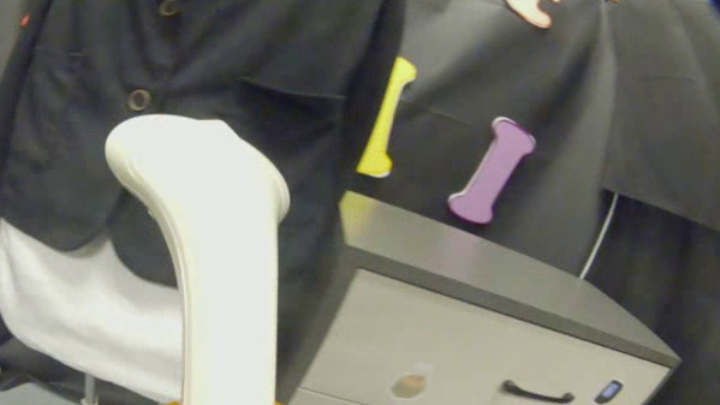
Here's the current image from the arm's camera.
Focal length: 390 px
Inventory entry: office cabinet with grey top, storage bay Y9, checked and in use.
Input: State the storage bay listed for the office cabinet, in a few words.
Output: Bay Y9
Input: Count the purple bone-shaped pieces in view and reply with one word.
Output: One
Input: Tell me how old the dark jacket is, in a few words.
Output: Can't tell from the photo.
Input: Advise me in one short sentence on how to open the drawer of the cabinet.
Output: Grip the dark handle on its front and pull it gently straight out.
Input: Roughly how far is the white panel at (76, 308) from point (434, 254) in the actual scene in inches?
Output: 15.8
